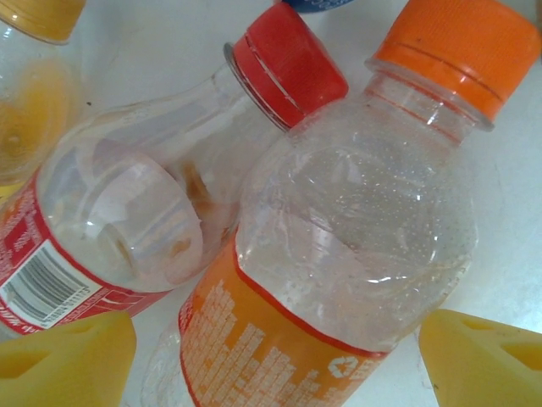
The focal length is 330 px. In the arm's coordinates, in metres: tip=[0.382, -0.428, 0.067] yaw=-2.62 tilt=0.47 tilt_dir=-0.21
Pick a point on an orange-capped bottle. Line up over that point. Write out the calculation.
Orange-capped bottle: pixel (364, 229)
Going straight down, the gripper lands at: (277, 327)
Offset right in the picture ≈ 0.024 m
Offset up in the picture ≈ 0.031 m
Picture right, in the arm's axes = (cos(yaw), sin(yaw)) = (cos(-2.62), sin(-2.62)) = (-0.867, -0.498)
Picture up, in the arm's axes = (-sin(yaw), cos(yaw)) = (0.498, -0.867)
Move = offset right · picture right + offset up · picture up = 0.024 · (-0.867, -0.498) + 0.031 · (0.498, -0.867) = (-0.005, -0.039) m
Goal = tip + move = (0.382, -0.428) + (-0.005, -0.039) = (0.377, -0.467) m
Distance to move = √((-0.005)² + (-0.039)²) = 0.039 m
Already lined up (within 0.02 m)? 0.039 ≥ 0.02, so no
